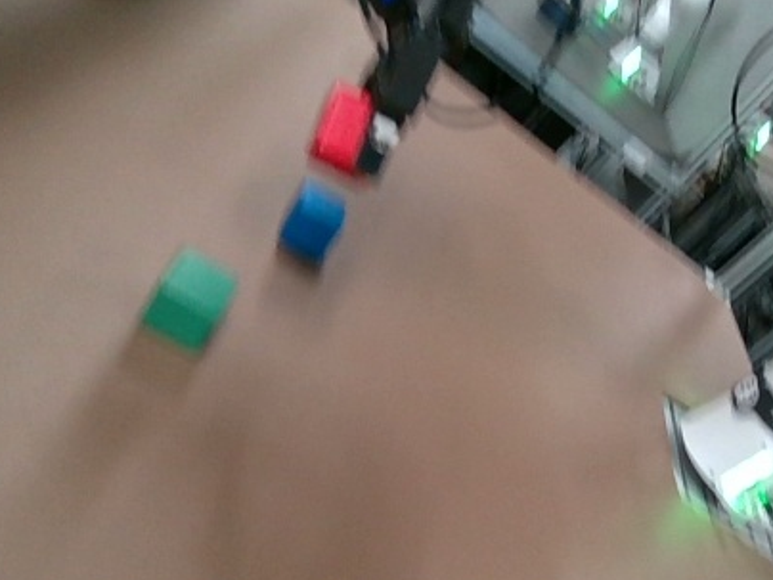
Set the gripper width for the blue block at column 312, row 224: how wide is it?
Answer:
5.2cm.
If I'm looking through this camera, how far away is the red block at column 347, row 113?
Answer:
58.2cm.
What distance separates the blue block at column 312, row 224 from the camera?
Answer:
74.1cm.
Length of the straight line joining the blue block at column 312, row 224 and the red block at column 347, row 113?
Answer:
18.4cm.
